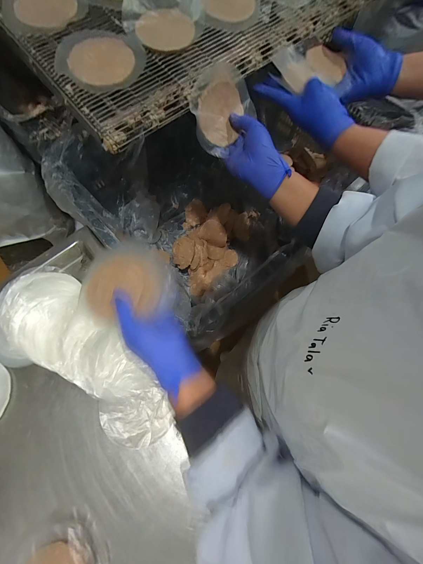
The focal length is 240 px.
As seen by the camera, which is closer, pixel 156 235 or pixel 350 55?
pixel 350 55

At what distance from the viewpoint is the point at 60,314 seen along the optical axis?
39.6 centimetres

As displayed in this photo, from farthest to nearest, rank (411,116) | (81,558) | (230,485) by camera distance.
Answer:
(411,116) → (81,558) → (230,485)

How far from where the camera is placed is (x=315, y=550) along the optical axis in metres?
0.15

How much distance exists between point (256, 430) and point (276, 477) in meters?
0.07

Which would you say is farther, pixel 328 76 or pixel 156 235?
pixel 156 235

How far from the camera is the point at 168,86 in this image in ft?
1.11

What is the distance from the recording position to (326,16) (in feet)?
1.38

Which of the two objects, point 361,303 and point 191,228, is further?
point 191,228

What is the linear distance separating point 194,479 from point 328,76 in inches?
27.49

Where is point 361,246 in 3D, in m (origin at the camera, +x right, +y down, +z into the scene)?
(0.192, -0.045, 0.303)

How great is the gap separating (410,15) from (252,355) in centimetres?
101.6

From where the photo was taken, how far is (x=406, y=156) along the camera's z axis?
311 mm

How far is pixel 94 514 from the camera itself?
347 mm

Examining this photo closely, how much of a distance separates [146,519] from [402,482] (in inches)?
15.73

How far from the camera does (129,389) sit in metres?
0.40

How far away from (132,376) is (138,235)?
0.42 metres

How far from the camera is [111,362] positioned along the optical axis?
0.40 meters

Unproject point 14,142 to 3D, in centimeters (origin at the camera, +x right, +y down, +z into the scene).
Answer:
(-52.9, -37.5, 63.5)

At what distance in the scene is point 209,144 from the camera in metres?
0.37

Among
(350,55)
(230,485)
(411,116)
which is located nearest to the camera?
(230,485)

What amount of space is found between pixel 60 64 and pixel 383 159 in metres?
0.46

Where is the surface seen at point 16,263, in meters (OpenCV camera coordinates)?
(-0.852, -0.079, 1.031)
